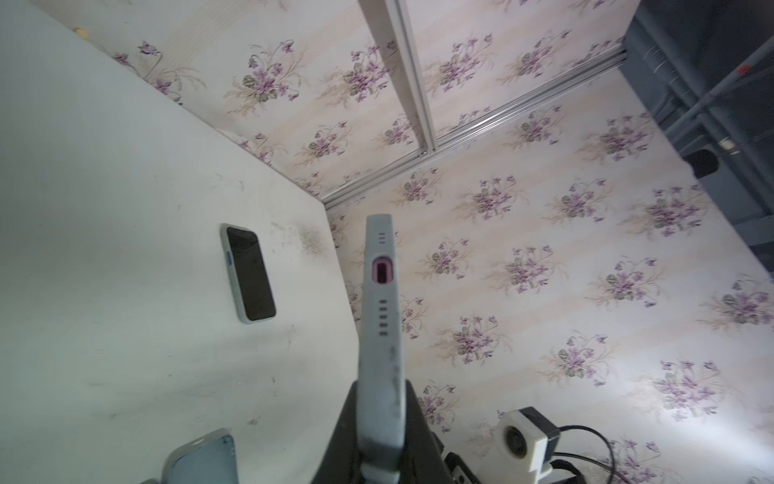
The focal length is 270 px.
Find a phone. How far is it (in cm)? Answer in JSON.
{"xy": [246, 266], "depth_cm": 43.6}
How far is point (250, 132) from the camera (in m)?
0.595
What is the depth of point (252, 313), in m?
0.412
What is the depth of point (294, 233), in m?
0.638
